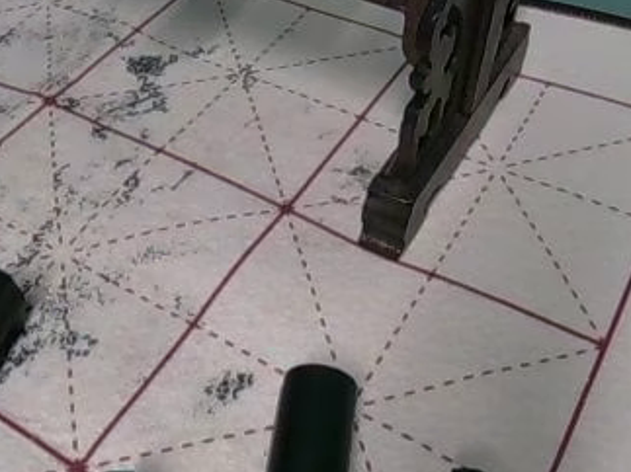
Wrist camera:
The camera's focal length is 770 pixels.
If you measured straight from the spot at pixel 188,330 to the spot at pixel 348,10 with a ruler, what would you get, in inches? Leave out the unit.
6
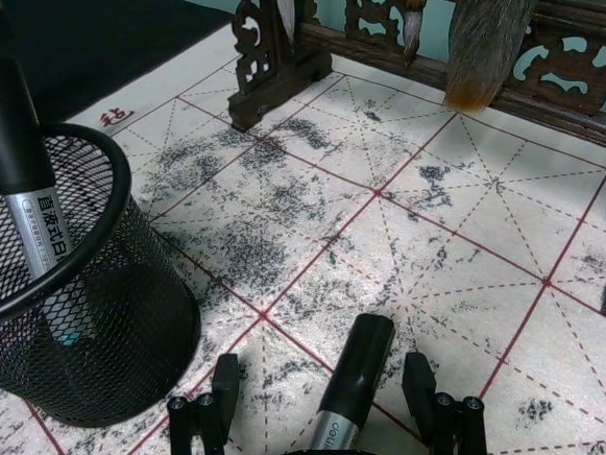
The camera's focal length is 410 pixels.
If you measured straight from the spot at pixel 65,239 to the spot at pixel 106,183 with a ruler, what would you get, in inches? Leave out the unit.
1
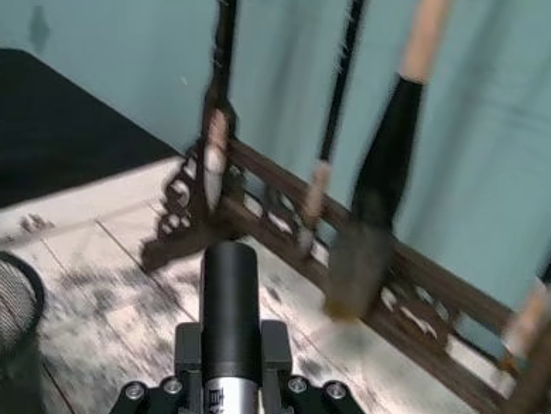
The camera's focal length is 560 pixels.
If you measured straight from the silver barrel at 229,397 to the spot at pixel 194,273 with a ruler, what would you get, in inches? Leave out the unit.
9
